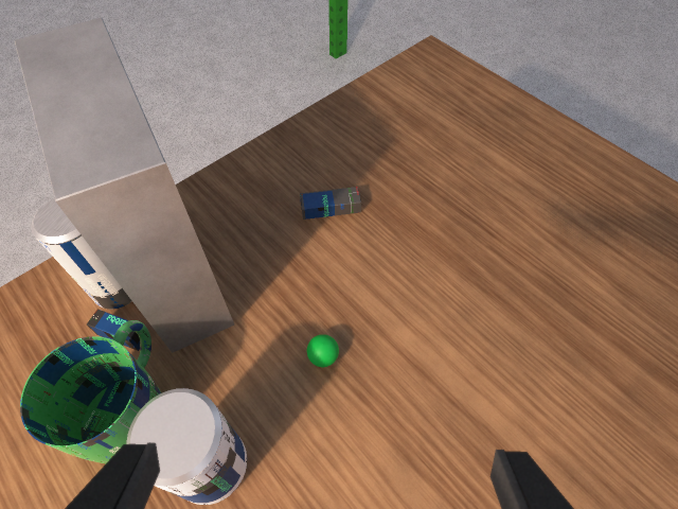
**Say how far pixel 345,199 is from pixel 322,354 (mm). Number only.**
200

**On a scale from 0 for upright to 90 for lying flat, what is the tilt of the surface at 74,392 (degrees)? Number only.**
3

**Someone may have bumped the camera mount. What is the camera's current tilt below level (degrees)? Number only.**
57

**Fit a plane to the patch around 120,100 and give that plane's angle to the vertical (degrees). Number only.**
90

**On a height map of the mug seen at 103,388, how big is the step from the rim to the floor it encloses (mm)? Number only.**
94

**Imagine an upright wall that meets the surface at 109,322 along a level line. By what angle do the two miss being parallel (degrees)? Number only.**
90

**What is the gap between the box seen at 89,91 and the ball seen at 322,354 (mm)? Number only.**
85

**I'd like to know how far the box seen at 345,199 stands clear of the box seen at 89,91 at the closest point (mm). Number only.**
124

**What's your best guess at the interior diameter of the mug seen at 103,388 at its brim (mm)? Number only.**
85

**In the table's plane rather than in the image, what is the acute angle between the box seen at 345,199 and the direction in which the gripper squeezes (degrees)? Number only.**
9

